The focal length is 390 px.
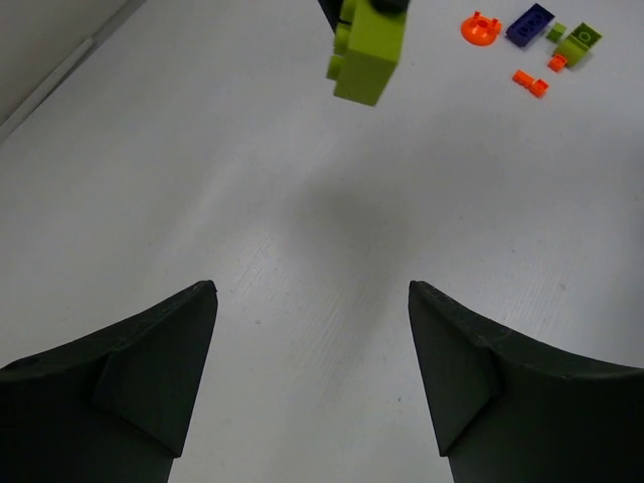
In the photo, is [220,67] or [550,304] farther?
[220,67]

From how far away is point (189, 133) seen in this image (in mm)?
423

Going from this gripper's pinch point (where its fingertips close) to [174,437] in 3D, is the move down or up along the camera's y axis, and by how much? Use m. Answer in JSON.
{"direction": "down", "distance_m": 0.037}

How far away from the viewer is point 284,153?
42.3 cm

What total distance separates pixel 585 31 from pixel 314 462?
584mm

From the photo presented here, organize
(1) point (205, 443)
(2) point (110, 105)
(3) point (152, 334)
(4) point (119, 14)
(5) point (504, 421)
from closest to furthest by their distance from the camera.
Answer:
(5) point (504, 421), (3) point (152, 334), (1) point (205, 443), (2) point (110, 105), (4) point (119, 14)

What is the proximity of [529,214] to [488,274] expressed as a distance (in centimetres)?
8.6

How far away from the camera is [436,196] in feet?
1.376

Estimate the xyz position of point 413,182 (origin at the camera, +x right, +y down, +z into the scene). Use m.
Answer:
(0.095, -0.069, 0.423)

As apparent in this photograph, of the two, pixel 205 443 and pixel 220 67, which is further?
pixel 220 67

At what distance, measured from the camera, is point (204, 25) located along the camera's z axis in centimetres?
47.0

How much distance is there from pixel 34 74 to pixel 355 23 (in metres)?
0.456

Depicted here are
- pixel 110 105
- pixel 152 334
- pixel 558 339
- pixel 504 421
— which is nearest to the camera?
pixel 504 421

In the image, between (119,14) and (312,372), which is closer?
(312,372)

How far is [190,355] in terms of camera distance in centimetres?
12.2

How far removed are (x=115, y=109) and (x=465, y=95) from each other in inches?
15.70

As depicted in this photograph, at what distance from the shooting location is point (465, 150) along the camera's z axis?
440 millimetres

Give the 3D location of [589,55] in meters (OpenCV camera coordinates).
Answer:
(0.338, -0.245, 0.498)

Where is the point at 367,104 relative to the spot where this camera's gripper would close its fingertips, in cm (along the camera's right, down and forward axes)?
(2.4, -7.6, 1.5)

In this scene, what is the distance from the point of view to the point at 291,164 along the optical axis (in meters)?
0.420

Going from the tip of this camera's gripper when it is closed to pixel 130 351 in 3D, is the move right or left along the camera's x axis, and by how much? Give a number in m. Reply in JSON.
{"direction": "left", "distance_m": 0.037}

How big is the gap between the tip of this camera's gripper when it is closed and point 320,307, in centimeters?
22.8

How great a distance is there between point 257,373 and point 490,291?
0.239m

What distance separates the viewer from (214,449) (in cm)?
33.1

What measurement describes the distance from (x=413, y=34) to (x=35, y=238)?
1.574 ft

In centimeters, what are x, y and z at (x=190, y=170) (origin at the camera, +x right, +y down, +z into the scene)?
(-14.0, -8.0, 41.0)

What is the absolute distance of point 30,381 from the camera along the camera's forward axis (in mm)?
58
